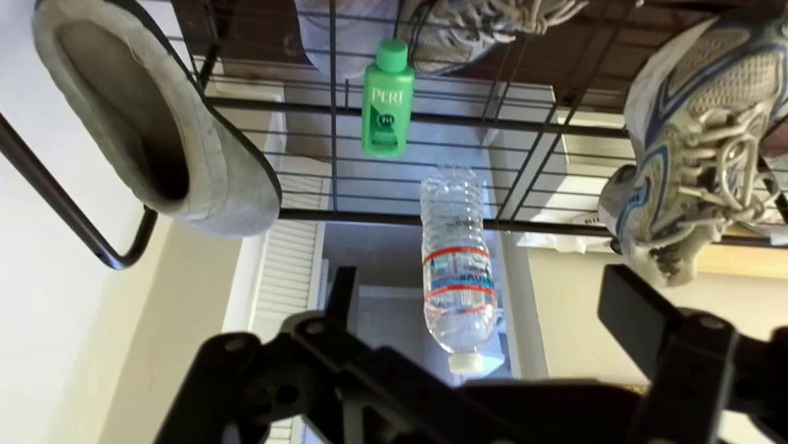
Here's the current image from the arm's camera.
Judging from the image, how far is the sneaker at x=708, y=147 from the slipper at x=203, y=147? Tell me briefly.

Somewhere around 38.1 centimeters.

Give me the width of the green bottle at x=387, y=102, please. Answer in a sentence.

I'd say 4.0 centimeters.

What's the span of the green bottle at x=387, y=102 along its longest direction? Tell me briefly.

Best guess, 10.0 centimeters.

